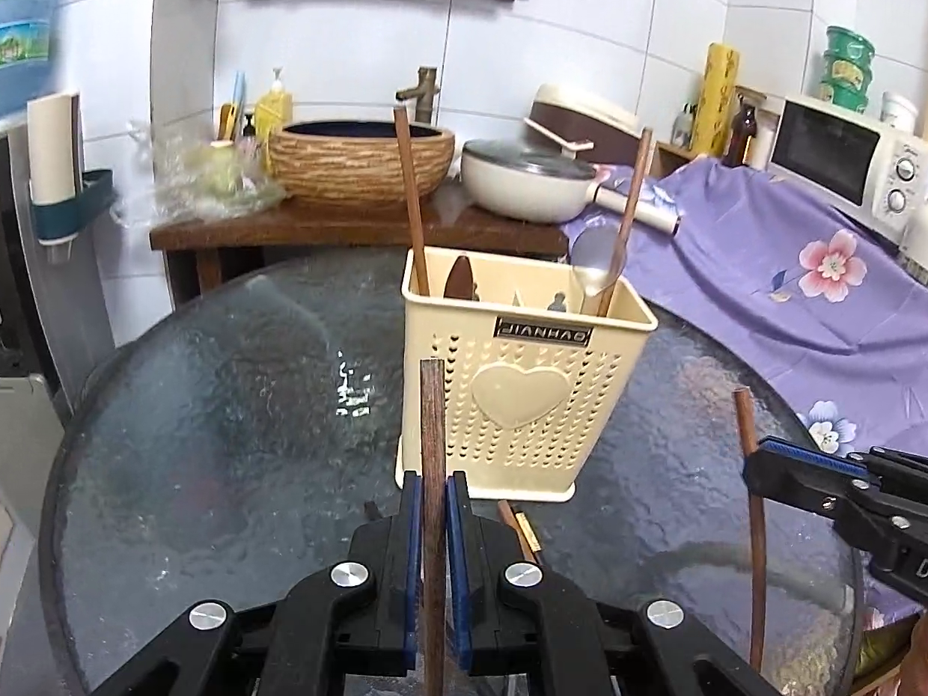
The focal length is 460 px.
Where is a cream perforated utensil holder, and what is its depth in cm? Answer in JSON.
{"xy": [533, 380], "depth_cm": 25.5}
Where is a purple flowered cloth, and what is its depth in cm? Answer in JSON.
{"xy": [729, 275], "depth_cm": 75.6}
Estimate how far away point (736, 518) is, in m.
0.314
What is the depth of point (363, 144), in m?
0.714
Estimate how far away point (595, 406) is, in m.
0.269
